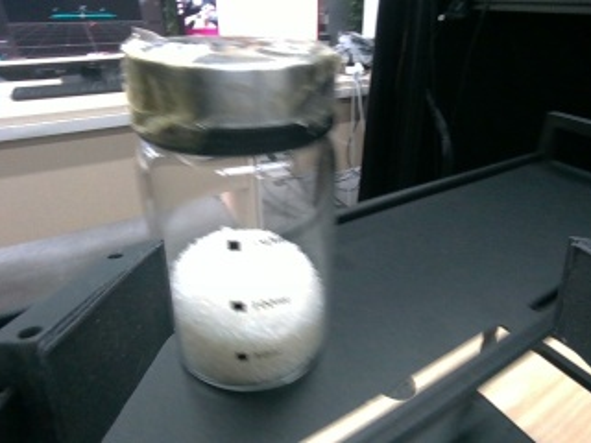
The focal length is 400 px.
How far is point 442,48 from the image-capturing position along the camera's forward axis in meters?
1.200

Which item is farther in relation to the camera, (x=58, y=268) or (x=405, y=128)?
(x=58, y=268)

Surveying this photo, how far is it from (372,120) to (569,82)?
0.577 metres

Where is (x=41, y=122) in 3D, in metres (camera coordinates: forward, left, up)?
(1.296, 0.774, 0.303)

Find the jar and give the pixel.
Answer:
(241,213)

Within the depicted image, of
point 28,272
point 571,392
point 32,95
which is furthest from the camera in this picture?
point 28,272

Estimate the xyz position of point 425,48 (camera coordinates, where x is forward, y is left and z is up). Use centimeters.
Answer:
(116.9, -39.0, 51.7)

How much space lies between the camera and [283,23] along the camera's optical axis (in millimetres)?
1831

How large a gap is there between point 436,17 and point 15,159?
4.492 feet

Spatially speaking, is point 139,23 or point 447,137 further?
point 139,23

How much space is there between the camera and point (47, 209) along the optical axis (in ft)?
4.757

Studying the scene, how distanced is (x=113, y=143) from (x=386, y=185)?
972 mm

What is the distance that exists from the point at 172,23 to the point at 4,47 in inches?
52.33

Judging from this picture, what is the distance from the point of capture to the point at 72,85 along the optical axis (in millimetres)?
1617

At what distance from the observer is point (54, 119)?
51.70 inches

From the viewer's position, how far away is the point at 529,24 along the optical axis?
1020 mm

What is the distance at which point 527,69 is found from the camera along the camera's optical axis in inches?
41.22

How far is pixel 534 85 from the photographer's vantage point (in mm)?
1041
